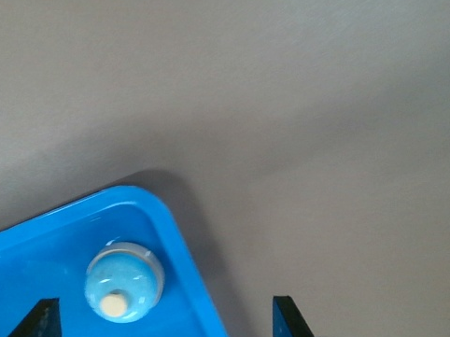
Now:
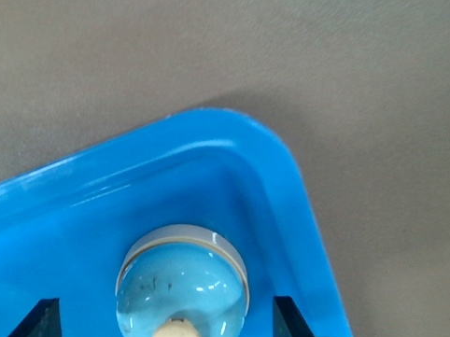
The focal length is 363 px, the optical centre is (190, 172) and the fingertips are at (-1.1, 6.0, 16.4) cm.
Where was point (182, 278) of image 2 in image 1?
[118, 272]
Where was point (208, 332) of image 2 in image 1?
[131, 301]
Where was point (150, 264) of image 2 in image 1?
[102, 264]
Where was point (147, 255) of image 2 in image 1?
[103, 258]
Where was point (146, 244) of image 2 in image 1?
[105, 251]
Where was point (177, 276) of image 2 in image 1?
[115, 271]
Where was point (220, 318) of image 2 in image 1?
[139, 294]
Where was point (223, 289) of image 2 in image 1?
[141, 279]
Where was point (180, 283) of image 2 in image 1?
[117, 274]
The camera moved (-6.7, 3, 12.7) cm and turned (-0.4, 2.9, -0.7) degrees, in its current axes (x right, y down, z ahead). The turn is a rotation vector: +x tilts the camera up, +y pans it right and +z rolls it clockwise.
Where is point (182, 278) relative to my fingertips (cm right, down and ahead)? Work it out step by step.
Match in image 1: (118, 272)
Lens distortion: small
Without the rotation = (118, 272) rotated by (0.4, -2.9, 0.7) degrees = (98, 269)
Parallax in x = 98 - 182 = -84 px
Pixels from centre = 98 - 190 = -92 px
Depth = (focal length * move right - pixels from centre * move ahead) / parallax = (363 * (-6.7) - (-92) * 12.7) / (-84) = (-2432.1 - (-1168.4)) / (-84) = -1263.7 / (-84) = 15.0 cm
Right of the camera = (x - centre x) * depth / focal length = (182 - 190) * 15.0 / 363 = -0.3 cm
Down from the camera = (y - centre y) * depth / focal length = (278 - 172) * 15.0 / 363 = 4.4 cm
Offset = (right, down, depth) - fingertips = (-0.3, 4.4, 15.0) - (-1.1, 6.0, 16.4) = (0.8, -1.6, -1.4) cm
Would the fingertips close on that exact spot? maybe
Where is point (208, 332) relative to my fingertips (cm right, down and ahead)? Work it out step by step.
Match in image 1: (131, 301)
Lens distortion: small
Without the rotation = (131, 301) rotated by (0.4, -2.9, 0.7) degrees = (111, 299)
Parallax in x = 111 - 208 = -97 px
Pixels from centre = 111 - 190 = -79 px
Depth = (focal length * move right - pixels from centre * move ahead) / parallax = (363 * (-6.7) - (-79) * 12.7) / (-97) = (-2432.1 - (-1003.3)) / (-97) = -1428.8 / (-97) = 14.7 cm
Right of the camera = (x - centre x) * depth / focal length = (208 - 190) * 14.7 / 363 = 0.7 cm
Down from the camera = (y - centre y) * depth / focal length = (332 - 172) * 14.7 / 363 = 6.5 cm
Offset = (right, down, depth) - fingertips = (0.7, 6.5, 14.7) - (-1.1, 6.0, 16.4) = (1.8, 0.5, -1.7) cm
Would the fingertips close on that exact spot? yes
